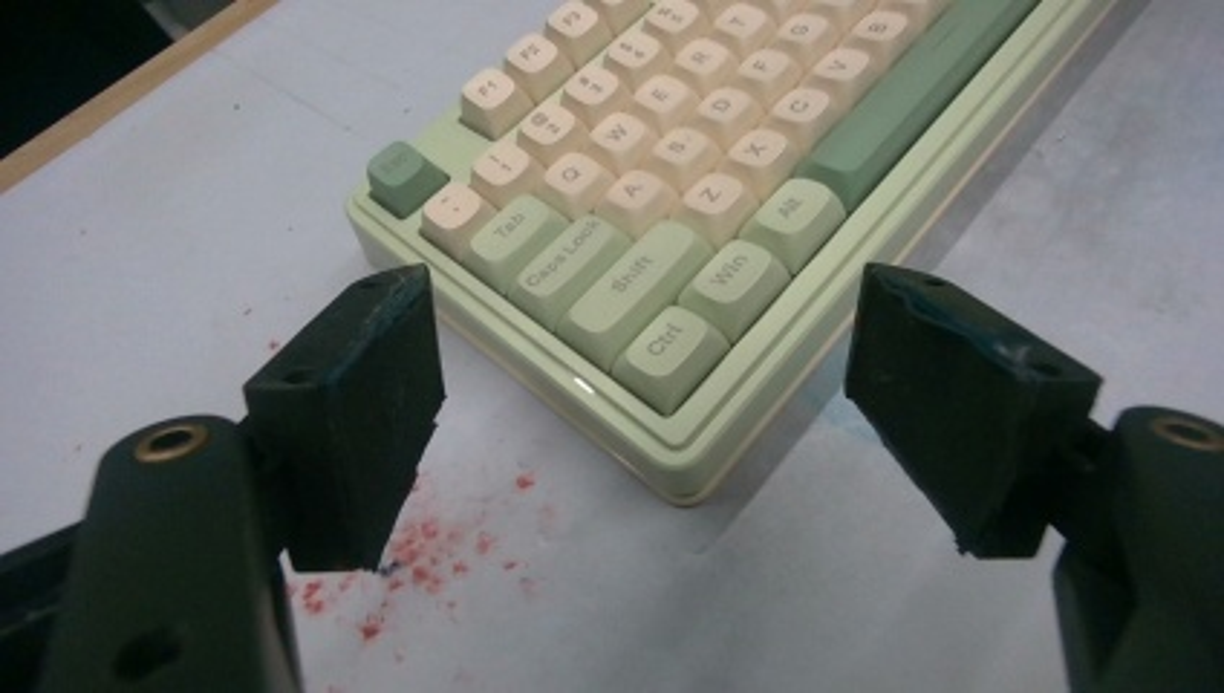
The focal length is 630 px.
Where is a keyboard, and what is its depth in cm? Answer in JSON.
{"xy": [700, 151], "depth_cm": 16.8}
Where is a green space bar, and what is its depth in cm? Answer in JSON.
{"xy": [879, 131], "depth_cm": 15.9}
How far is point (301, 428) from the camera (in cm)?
7.3
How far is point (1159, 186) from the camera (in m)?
0.163
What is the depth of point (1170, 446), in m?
0.069
